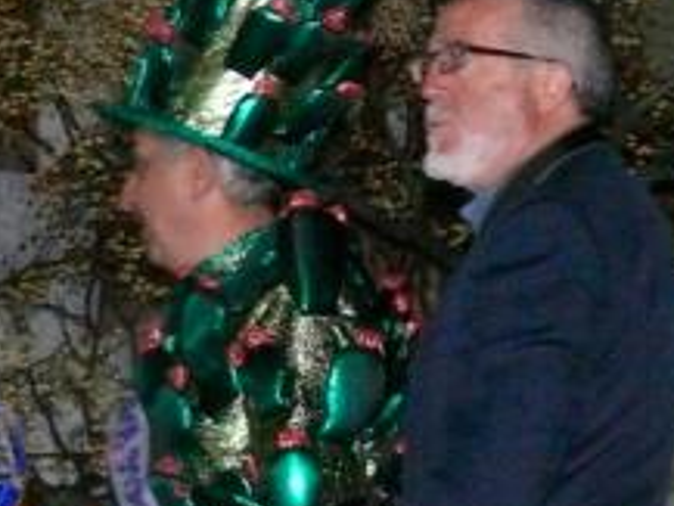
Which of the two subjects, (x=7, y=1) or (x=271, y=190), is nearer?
(x=271, y=190)

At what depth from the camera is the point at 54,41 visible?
17.1m

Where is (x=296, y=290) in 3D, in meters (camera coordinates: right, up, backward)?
(-0.05, -0.04, -6.02)

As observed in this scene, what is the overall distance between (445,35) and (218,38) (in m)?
0.91

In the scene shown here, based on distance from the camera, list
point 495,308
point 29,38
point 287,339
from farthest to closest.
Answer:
point 29,38 > point 287,339 > point 495,308

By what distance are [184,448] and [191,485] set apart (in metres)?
0.05

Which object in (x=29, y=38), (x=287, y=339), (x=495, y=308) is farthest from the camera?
(x=29, y=38)

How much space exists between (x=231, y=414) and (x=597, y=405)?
105 cm

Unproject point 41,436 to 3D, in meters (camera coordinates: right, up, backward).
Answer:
(-1.04, -0.65, -17.83)

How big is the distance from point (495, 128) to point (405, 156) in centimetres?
1142

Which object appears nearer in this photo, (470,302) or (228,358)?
(470,302)

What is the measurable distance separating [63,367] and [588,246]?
12.4 meters

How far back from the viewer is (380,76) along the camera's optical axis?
55.7 ft

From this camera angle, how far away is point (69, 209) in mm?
17803

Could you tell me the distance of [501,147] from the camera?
5.34 m

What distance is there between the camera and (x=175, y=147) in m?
6.19

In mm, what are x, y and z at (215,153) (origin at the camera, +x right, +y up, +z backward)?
(-148, 121, -6172)

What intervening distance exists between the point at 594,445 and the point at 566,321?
139mm

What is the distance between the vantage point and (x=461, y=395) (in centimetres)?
500

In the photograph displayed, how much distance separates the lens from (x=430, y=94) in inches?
213

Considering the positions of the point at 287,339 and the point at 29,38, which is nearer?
the point at 287,339

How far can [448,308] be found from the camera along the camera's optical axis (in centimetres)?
512

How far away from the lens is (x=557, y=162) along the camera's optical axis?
5.23m
